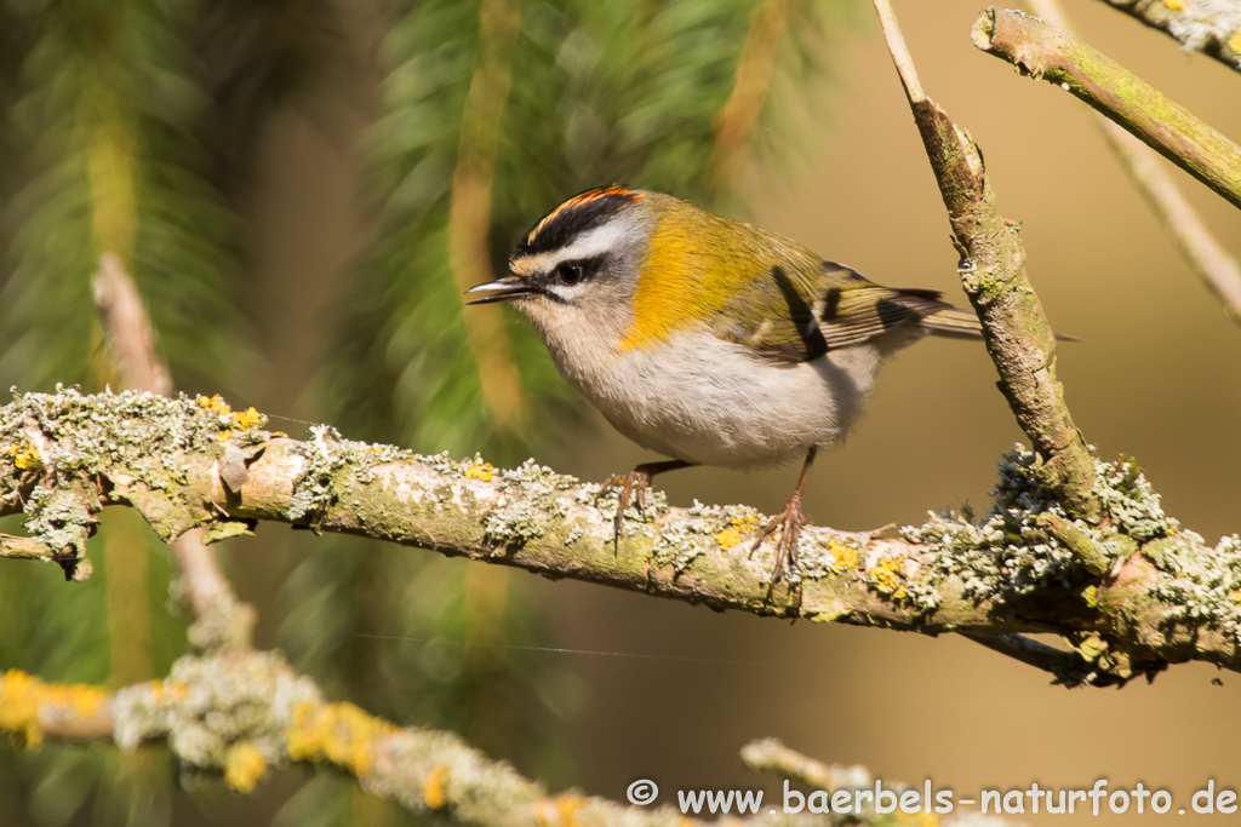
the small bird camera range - 23 cm
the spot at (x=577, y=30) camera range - 19 cm
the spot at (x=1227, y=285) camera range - 14 cm
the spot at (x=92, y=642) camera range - 19 cm
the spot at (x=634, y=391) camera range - 22 cm
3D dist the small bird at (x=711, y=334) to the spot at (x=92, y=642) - 11 cm
